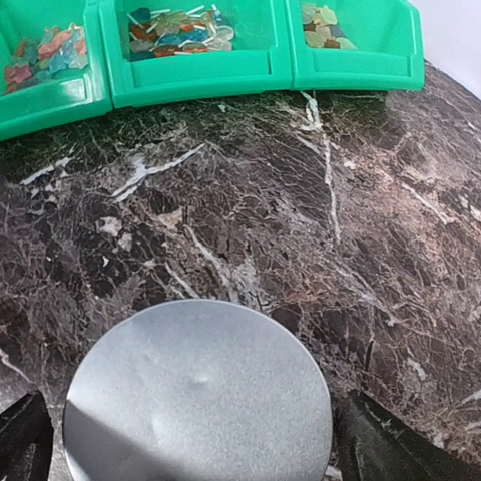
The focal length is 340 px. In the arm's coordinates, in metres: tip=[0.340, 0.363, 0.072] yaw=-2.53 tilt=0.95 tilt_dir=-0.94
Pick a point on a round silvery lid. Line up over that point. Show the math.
Round silvery lid: at (198, 390)
Where the gripper would land: (194, 415)
Offset right in the image ≈ 0.002 m
Offset up in the image ≈ 0.007 m
Image right, in the arm's axes = (cos(yaw), sin(yaw)) = (cos(-2.53), sin(-2.53)) = (-0.819, -0.574)
Image up, in the arm's axes = (-sin(yaw), cos(yaw)) = (0.574, -0.819)
Move = offset right * image right + offset up * image up = 0.002 * (-0.819, -0.574) + 0.007 * (0.574, -0.819) = (0.002, -0.007) m
New position = tip + move = (0.340, 0.363) + (0.002, -0.007) = (0.342, 0.356) m
Distance to move = sqrt(0.002^2 + (-0.007)^2) = 0.007 m
Already lined up (within 0.02 m)? 0.007 < 0.02, so yes
